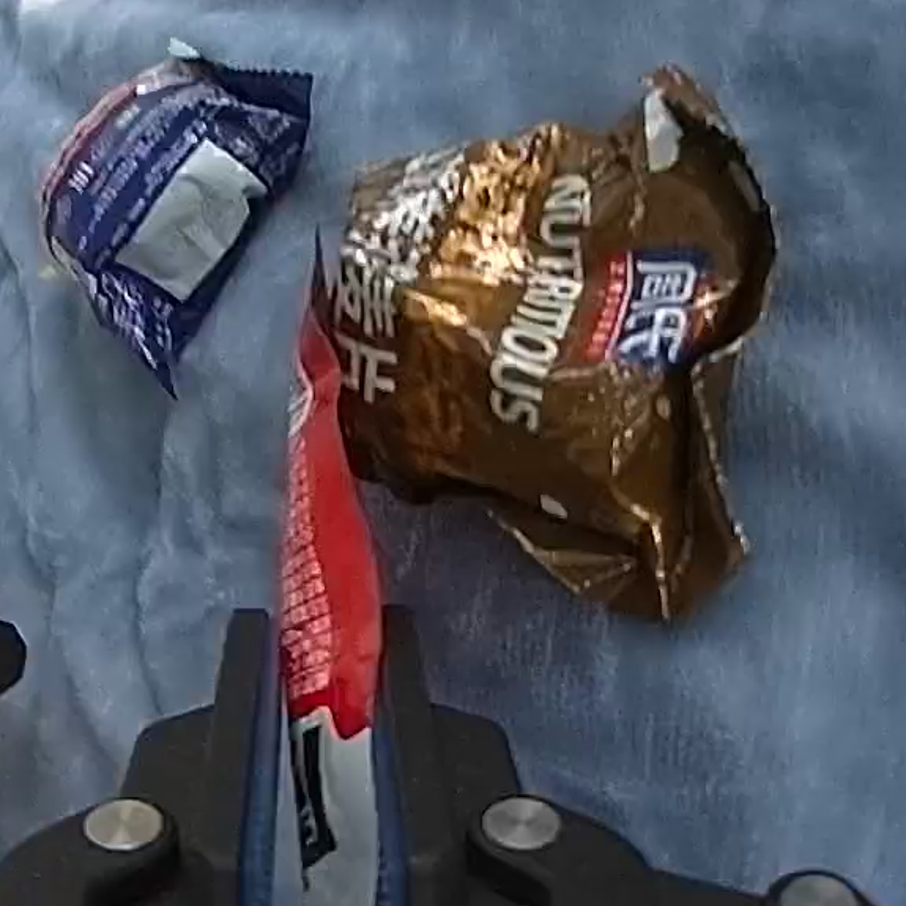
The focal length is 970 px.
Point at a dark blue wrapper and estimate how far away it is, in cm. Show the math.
Position in the image: (161, 185)
Opposite edges: (95, 307), (231, 67)
Size in the image = √((231 − 95)² + (307 − 67)²) = 276 px
Actual size ≈ 6.8 cm
Distance = focal length × actual size ÷ size in the image = 970 × 6.8 ÷ 276 = 23.9 cm
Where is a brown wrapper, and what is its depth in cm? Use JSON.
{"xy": [538, 306], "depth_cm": 13.3}
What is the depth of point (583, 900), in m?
0.07
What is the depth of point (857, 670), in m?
0.11
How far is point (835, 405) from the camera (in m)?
0.12
